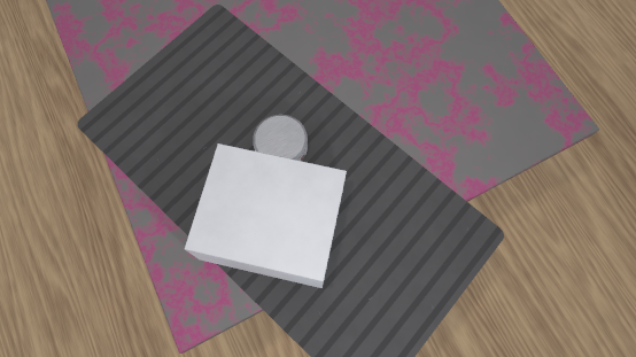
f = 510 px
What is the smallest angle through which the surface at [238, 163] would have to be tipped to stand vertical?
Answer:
90°
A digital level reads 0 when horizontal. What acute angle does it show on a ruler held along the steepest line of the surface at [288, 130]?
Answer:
0°
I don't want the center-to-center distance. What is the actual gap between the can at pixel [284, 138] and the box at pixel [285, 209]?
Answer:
0.7 cm
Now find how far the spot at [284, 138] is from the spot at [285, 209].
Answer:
14.1 cm
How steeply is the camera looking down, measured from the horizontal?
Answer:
73°
